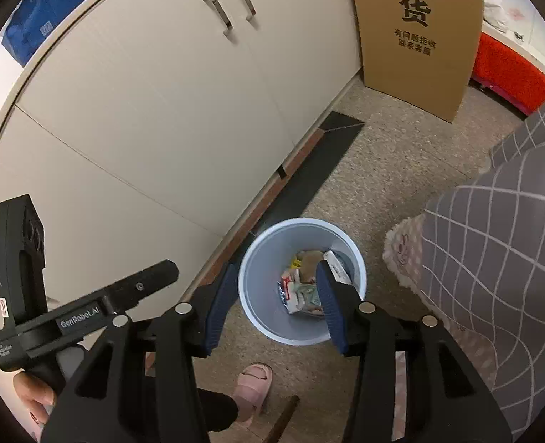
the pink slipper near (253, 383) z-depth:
54.3 cm
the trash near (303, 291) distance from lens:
55.5 cm
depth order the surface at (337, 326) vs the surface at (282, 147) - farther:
the surface at (282, 147)
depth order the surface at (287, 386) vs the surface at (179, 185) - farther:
the surface at (287, 386)
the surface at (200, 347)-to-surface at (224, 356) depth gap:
58.9 cm
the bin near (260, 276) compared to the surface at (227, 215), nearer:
the bin near (260, 276)
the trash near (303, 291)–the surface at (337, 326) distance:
50.2 cm
